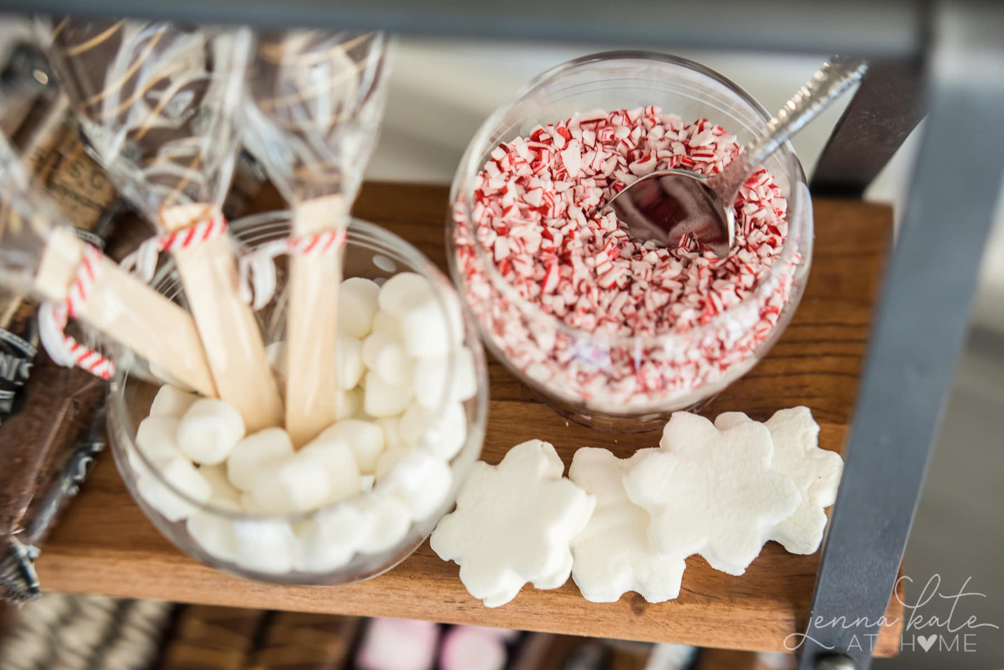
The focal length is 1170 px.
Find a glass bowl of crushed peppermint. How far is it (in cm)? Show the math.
Location: (596, 269)
Endpoints: (581, 58), (665, 417)
Span in pixels = √((665 − 581)² + (417 − 58)²) = 369 px
Physical span ≈ 10.1 cm
Depth = focal length × physical span ÷ span in pixels = 1170 × 10.1 ÷ 369 = 32.0 cm
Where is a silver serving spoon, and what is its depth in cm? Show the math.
Location: (719, 193)
Endpoints: (636, 237), (865, 65)
Span in pixels = √((865 − 636)² + (237 − 65)²) = 286 px
Physical span ≈ 8.0 cm
Depth = focal length × physical span ÷ span in pixels = 1170 × 8.0 ÷ 286 = 32.7 cm
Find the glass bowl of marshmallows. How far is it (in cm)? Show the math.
Location: (349, 459)
Endpoints: (166, 535), (473, 326)
Span in pixels = √((473 − 166)² + (535 − 326)²) = 371 px
Physical span ≈ 9.6 cm
Depth = focal length × physical span ÷ span in pixels = 1170 × 9.6 ÷ 371 = 30.3 cm
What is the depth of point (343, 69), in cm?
26.2
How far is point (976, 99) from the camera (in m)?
0.220
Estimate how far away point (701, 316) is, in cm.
30.6
